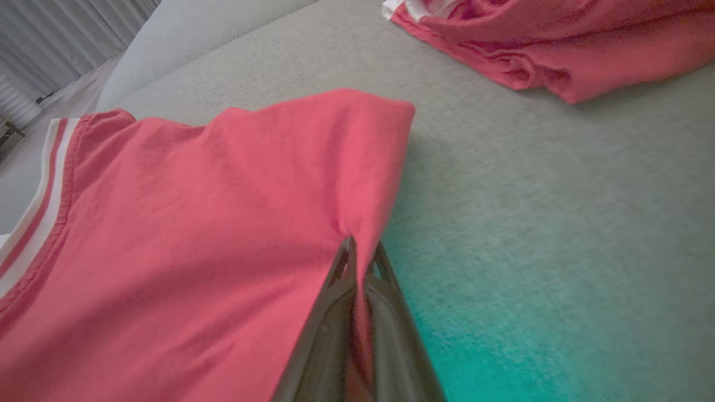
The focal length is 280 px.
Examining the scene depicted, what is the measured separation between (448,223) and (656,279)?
63mm

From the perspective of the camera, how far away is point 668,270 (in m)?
0.078

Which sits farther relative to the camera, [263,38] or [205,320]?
[263,38]

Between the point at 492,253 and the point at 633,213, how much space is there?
0.156 feet

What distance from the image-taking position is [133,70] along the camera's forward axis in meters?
0.494

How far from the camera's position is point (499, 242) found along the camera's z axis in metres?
0.098

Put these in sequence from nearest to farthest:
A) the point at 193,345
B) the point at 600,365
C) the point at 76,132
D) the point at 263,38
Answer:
the point at 600,365 → the point at 193,345 → the point at 76,132 → the point at 263,38

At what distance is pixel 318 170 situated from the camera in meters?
0.111

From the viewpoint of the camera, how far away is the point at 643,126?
105mm

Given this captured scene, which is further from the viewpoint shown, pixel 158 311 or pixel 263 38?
pixel 263 38

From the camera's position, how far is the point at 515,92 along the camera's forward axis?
5.23 inches

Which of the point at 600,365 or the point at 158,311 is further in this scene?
the point at 158,311

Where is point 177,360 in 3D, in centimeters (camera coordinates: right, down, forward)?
(-6.1, 4.6, 9.1)

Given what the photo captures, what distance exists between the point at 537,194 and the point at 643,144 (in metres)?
0.046

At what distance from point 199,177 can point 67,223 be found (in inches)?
3.25

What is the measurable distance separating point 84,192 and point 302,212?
133 mm

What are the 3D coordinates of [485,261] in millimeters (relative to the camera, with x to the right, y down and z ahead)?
(44, 13, 96)

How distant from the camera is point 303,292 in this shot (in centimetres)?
9.6

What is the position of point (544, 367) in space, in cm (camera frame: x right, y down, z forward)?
(5.3, 4.1, 7.7)

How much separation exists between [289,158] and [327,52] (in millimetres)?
133

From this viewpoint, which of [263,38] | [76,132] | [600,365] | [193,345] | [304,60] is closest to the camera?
[600,365]

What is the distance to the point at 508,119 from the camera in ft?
0.411

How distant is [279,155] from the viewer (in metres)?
0.120
